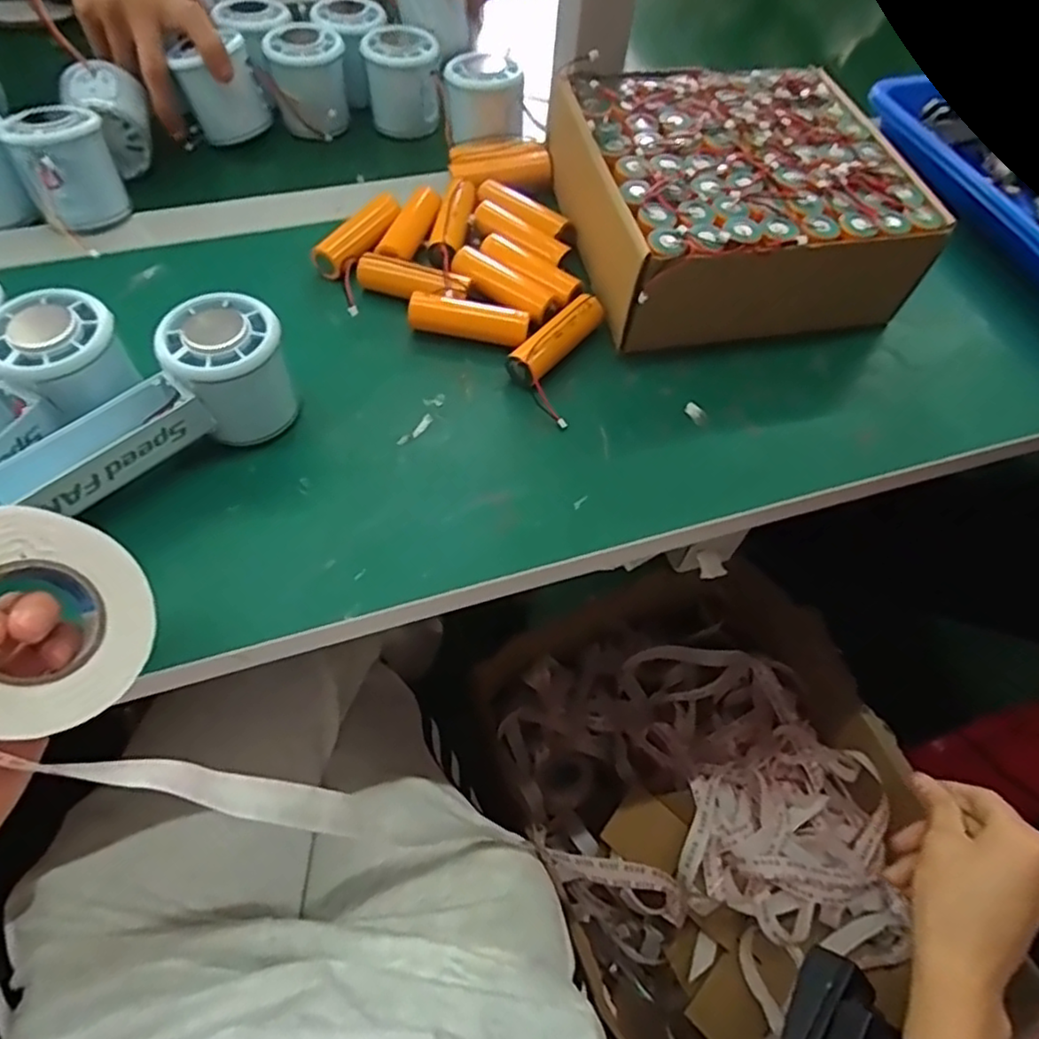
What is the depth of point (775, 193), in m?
0.400
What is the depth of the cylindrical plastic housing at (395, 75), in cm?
52.5
